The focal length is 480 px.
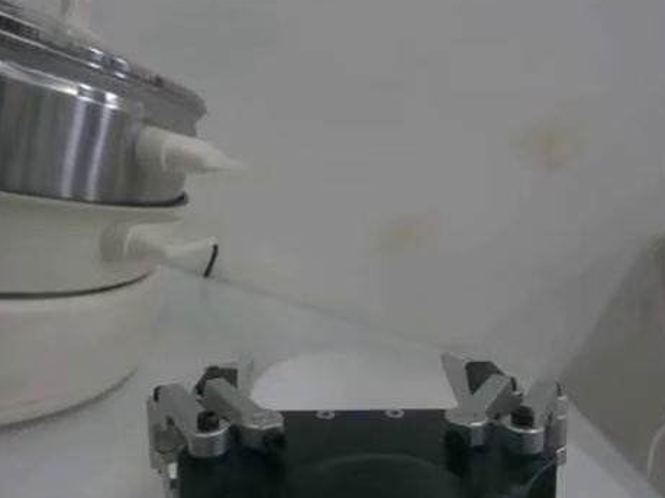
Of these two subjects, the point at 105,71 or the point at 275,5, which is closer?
the point at 105,71

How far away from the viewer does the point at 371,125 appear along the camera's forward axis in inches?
25.28

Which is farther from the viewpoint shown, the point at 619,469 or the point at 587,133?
the point at 587,133

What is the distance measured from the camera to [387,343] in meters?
0.646

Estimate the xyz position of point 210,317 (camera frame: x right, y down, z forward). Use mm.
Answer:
(-140, 79, 549)

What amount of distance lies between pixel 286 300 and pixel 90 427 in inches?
15.65

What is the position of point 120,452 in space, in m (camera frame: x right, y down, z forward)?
(-0.130, 0.125, 0.292)

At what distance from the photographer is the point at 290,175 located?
0.657 meters

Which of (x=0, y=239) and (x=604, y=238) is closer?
(x=0, y=239)

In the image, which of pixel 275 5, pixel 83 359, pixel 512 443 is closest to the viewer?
pixel 512 443

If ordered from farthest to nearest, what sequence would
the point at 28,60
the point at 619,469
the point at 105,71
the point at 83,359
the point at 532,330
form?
the point at 532,330
the point at 619,469
the point at 83,359
the point at 105,71
the point at 28,60

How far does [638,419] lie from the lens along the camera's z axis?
28.45 inches

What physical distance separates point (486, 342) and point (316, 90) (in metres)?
0.429

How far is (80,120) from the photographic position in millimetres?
250

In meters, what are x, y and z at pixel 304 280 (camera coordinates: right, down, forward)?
(-0.040, 0.044, 0.685)

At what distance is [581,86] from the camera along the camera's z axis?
633mm

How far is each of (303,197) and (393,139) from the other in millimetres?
144

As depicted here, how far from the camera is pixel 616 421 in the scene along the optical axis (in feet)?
2.374

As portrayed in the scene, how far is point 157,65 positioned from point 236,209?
0.702 feet

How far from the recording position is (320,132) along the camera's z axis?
0.645 metres

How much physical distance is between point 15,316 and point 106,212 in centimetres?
7.2

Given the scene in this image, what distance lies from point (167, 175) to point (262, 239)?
355 mm

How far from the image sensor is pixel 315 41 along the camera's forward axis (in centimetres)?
62.3
